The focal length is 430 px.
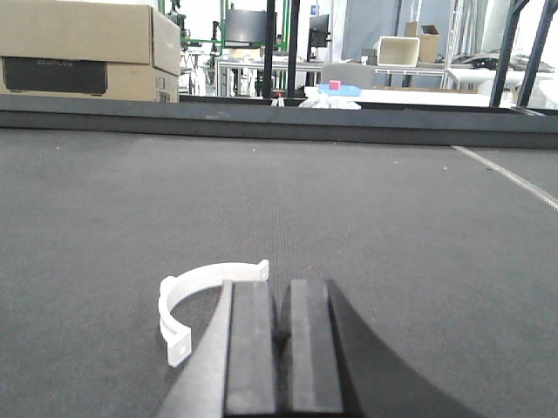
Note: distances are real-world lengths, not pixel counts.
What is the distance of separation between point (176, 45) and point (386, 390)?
4.033ft

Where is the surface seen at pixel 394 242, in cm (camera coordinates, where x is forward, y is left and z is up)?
(53.3, -14.3, -6.1)

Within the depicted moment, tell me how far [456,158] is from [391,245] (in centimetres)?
48.9

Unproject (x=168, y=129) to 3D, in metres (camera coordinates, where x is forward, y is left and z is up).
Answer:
(1.051, 0.265, 0.156)

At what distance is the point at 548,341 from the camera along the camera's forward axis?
360 mm

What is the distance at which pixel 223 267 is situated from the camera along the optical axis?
1.406 ft

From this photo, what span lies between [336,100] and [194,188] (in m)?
1.25

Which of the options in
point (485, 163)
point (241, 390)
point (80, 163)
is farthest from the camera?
point (485, 163)

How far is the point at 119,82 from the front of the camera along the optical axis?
1041 mm

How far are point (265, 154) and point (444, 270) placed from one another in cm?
51.7

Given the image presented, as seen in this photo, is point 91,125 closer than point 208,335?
No

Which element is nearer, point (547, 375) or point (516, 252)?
point (547, 375)

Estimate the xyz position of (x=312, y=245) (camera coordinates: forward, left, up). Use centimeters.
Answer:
(51.9, -4.2, -6.2)

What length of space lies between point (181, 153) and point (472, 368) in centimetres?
70.2

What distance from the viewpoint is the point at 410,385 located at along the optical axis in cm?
7.6

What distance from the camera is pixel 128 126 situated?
1051 millimetres

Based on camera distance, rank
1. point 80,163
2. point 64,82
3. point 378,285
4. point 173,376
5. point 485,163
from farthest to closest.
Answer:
point 64,82 > point 485,163 > point 80,163 > point 378,285 > point 173,376

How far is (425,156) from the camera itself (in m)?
0.94

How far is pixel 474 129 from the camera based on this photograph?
3.403 feet

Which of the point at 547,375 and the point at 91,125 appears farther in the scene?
the point at 91,125

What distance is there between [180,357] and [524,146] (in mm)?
1040

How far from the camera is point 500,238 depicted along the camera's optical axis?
0.56 meters

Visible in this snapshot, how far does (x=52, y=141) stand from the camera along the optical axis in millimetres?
949
